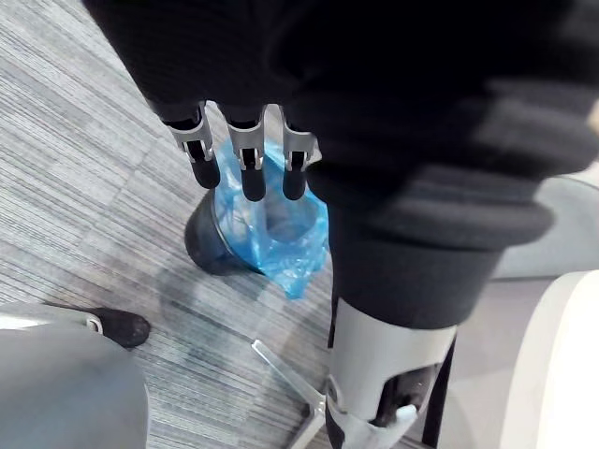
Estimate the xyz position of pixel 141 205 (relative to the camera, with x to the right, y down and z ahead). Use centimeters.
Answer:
(-32.6, -5.5, 56.0)

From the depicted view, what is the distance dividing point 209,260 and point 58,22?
540mm

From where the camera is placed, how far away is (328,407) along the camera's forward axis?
0.341ft

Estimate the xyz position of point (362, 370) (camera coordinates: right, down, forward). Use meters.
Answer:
(0.015, 0.036, 0.075)

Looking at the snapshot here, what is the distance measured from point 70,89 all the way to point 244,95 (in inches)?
25.90

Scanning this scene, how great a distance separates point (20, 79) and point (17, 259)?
32.1 centimetres

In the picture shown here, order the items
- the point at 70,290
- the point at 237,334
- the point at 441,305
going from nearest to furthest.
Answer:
the point at 441,305
the point at 70,290
the point at 237,334

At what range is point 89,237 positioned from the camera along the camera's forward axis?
0.513 m

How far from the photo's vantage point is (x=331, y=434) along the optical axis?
0.352 ft

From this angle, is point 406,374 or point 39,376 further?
point 39,376

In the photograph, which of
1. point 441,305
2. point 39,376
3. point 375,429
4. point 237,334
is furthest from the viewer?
point 237,334

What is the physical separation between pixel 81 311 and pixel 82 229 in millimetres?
143

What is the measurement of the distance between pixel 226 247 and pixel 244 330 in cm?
28.3

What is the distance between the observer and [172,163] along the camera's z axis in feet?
1.961

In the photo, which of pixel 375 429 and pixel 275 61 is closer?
pixel 275 61

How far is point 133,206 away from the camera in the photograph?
0.552 m

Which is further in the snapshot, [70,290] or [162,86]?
[70,290]

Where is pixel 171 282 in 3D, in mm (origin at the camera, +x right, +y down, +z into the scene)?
(-272, 98, 571)

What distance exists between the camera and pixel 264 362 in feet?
2.129

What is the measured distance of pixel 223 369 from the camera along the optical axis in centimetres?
60.4

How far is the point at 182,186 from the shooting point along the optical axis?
23.69 inches

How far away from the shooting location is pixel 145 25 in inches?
2.50

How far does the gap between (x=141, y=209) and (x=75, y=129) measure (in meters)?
0.181
